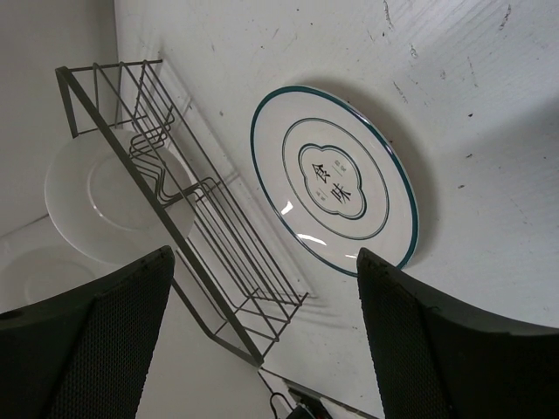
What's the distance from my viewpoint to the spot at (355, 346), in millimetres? Looks like 451 millimetres.
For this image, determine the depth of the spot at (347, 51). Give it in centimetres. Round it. Maybe 22 centimetres.
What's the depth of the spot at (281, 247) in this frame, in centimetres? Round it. Roughly 46 centimetres from the viewpoint.
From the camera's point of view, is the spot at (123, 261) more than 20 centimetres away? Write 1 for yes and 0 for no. 1
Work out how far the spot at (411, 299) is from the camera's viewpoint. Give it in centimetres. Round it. Estimated at 9 centimetres.
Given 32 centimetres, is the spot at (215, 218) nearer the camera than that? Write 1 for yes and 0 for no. 0
